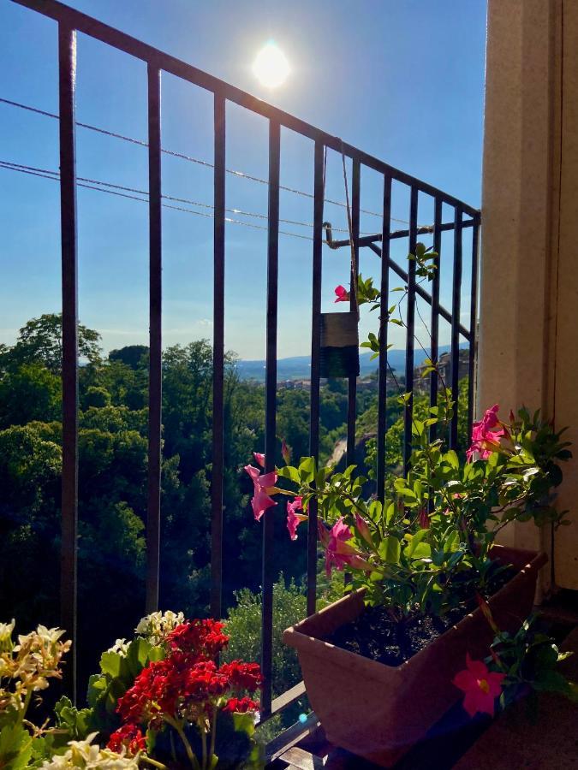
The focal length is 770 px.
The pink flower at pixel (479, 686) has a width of six centimetres.
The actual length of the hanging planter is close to ten centimetres.
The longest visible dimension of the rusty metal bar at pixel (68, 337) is eighty centimetres.
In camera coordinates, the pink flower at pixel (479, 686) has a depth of ninety-eight centimetres.
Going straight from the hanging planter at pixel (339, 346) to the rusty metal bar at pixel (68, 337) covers forty-nine centimetres.
